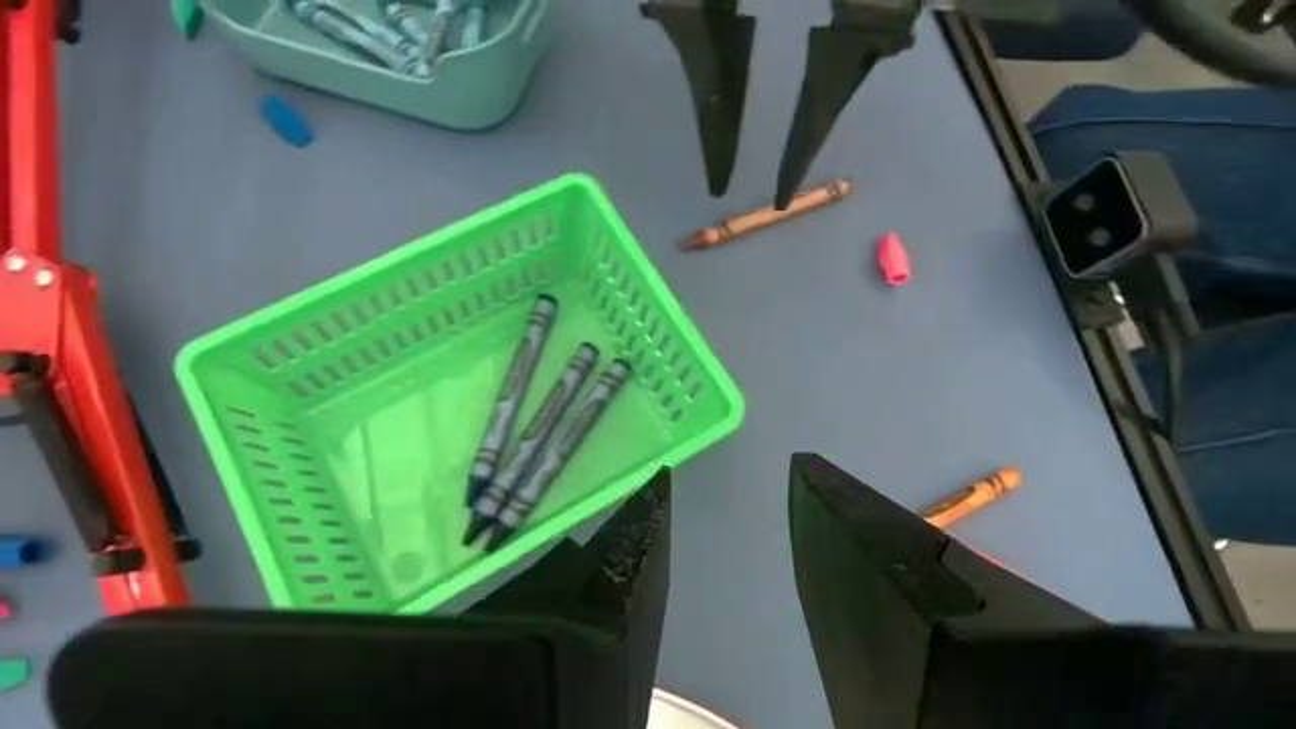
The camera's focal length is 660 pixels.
**Question:** How wide is the green tray at x=339, y=387 from the gripper's point of view? Use a full sentence.
**Answer:** The width of the green tray at x=339, y=387 is 15.2 centimeters.

**Question:** Which is nearer to the camera, would you say: the brown crayon at x=821, y=195 or the green tray at x=339, y=387? Use a full sentence.
**Answer:** From the camera's viewpoint, the closer of the brown crayon at x=821, y=195 and the green tray at x=339, y=387 is the green tray.

